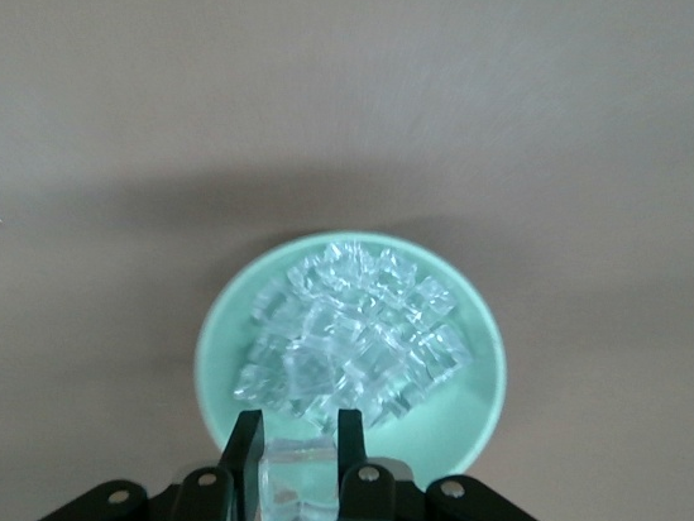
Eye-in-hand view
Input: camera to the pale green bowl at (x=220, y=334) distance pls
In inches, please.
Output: 8.5
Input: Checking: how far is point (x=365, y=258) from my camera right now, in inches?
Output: 8.6
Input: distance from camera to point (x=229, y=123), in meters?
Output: 0.240
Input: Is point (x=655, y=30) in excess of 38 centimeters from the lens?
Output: No.
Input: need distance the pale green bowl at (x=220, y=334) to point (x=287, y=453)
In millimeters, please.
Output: 76
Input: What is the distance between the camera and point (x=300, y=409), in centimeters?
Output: 24.5
